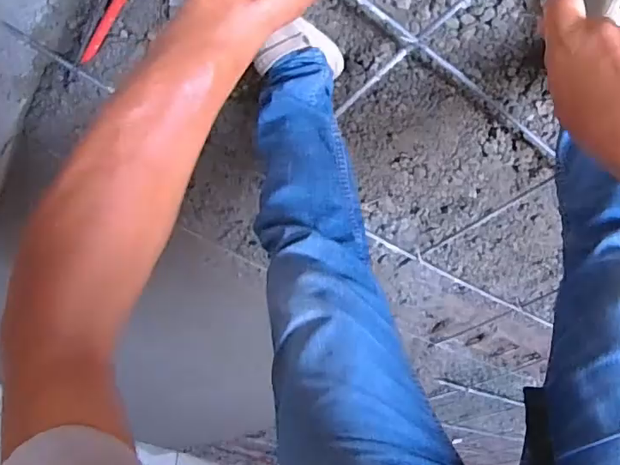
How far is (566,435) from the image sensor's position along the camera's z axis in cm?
42.8

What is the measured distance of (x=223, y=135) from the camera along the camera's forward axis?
0.943m

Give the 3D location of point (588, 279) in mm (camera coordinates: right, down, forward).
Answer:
(285, 54, 492)

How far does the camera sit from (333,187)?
0.666 m

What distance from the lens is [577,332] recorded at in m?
0.481

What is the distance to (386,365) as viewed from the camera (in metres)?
0.537

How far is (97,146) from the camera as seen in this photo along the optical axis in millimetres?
267

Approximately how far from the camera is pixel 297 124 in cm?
71.0

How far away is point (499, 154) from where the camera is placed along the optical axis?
0.950m

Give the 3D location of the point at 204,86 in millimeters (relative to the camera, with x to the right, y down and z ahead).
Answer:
(-64, -81, 296)

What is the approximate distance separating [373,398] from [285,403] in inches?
3.89

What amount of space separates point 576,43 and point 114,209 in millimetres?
280

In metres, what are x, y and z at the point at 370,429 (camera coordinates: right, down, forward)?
(0.050, 0.192, 0.488)

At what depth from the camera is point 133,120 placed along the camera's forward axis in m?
0.274
